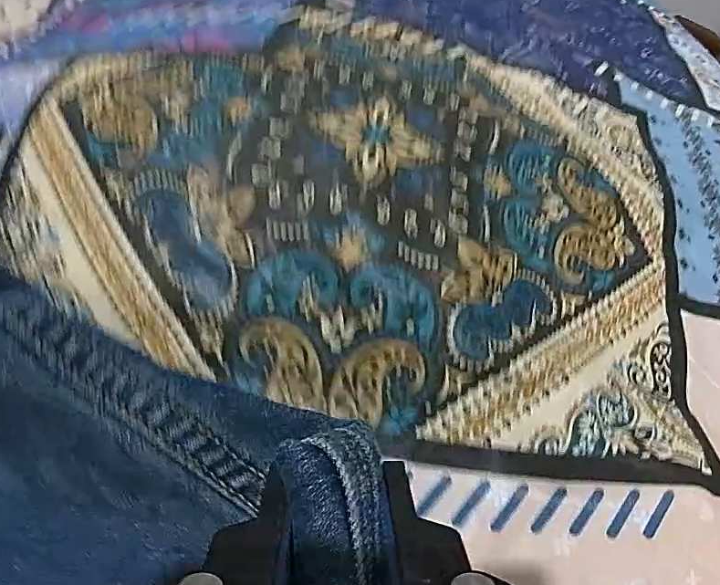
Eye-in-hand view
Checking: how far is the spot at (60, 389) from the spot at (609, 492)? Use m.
They're about 0.140 m apart.
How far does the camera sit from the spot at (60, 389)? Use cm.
Depth: 11.6 cm.
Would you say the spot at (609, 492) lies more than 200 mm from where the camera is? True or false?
False
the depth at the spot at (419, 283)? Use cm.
The camera is 15.3 cm from the spot at (419, 283).
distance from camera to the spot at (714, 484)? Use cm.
13.2 cm or so.
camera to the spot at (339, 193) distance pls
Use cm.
The depth is 15.9 cm.
